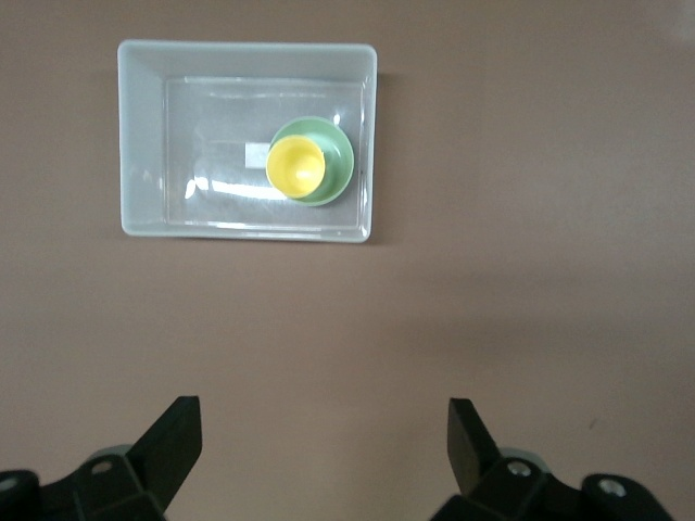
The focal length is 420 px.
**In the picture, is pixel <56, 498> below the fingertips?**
yes

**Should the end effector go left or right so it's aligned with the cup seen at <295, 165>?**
left

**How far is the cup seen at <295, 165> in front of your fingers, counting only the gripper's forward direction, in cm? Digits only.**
39.6

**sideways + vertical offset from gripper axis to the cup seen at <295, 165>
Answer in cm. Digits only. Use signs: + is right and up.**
(-6.2, 15.7)

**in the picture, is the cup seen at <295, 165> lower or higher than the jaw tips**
higher

